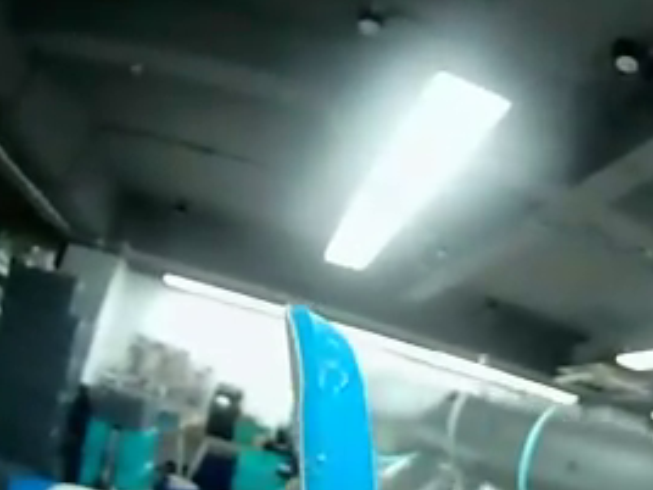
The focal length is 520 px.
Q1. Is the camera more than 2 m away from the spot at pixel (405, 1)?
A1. Yes.

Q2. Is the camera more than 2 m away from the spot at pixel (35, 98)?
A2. Yes.

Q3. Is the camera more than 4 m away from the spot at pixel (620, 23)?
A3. No.

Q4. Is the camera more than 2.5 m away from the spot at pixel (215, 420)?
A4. Yes.

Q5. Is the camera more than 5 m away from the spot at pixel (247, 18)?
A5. No.

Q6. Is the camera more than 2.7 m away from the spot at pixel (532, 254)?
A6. Yes.

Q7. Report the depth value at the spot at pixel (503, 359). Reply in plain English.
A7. Roughly 6.09 m from the viewpoint.

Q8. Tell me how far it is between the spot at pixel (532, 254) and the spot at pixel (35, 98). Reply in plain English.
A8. Just about 4.43 m.

